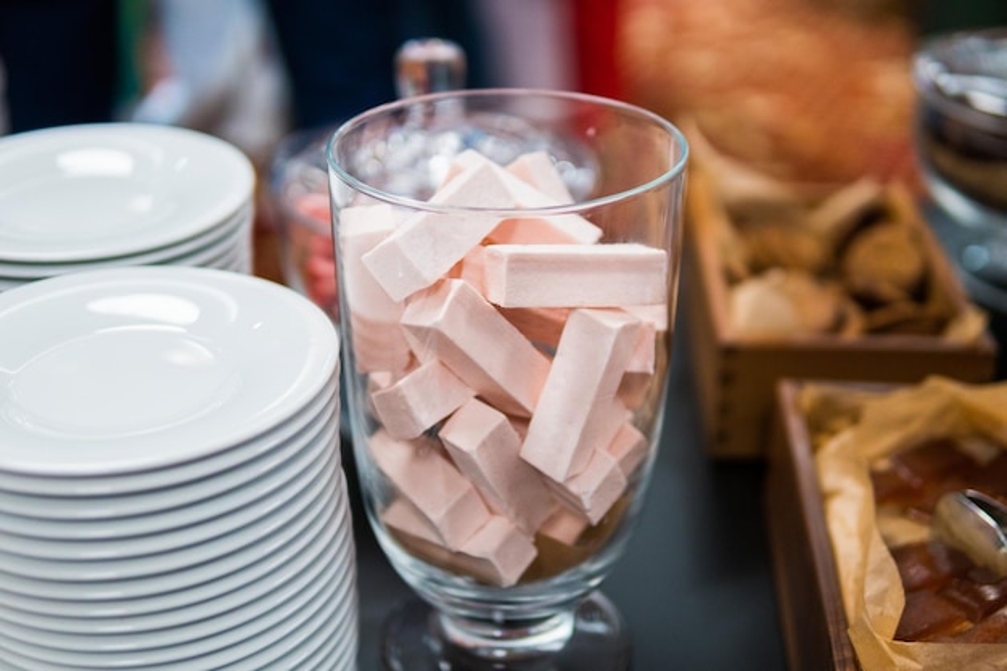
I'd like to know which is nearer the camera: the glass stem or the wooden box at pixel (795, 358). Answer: the glass stem
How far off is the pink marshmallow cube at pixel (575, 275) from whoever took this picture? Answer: 70.6 cm
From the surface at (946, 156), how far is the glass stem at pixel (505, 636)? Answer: 51.9 cm
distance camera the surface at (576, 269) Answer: 70.4 cm
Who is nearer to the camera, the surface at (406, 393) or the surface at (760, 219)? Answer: the surface at (406, 393)
